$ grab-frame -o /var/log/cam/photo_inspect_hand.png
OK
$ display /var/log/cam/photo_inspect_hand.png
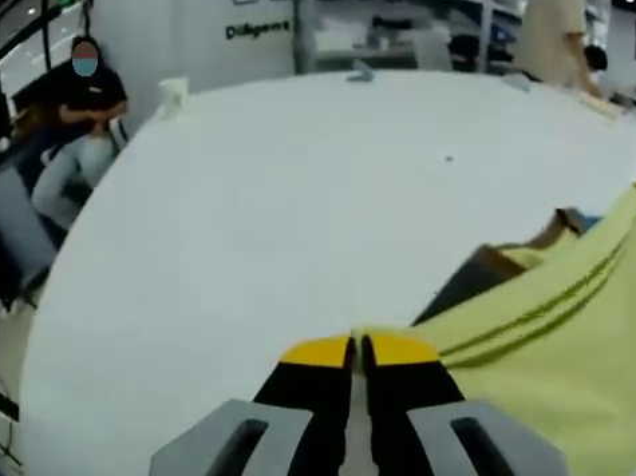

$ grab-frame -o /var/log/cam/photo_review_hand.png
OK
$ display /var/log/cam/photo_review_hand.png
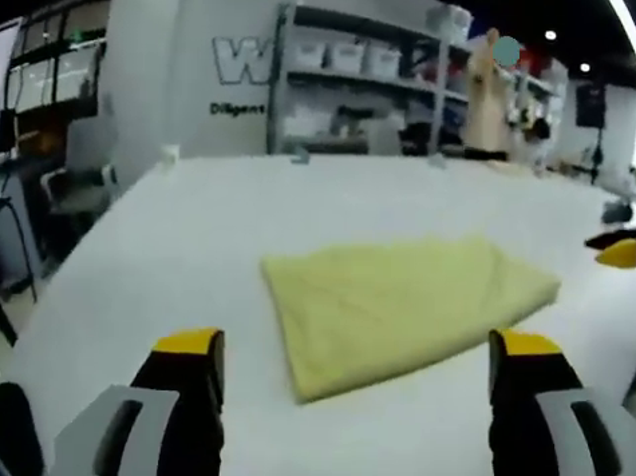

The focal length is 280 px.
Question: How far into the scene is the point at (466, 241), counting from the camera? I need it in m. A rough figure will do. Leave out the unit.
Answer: 0.45

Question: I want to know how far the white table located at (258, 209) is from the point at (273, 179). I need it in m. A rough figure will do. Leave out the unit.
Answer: 0.22

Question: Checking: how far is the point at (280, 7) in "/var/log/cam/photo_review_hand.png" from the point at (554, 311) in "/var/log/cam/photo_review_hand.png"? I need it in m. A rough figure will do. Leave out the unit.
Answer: 3.01

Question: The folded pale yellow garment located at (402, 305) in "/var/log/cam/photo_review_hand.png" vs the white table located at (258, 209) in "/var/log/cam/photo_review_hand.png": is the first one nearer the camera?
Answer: Yes.

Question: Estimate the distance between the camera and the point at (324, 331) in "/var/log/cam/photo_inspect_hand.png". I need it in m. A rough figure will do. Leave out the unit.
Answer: 0.17

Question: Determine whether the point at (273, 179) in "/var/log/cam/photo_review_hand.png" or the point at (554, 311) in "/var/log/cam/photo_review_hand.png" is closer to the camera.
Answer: point at (554, 311) in "/var/log/cam/photo_review_hand.png"

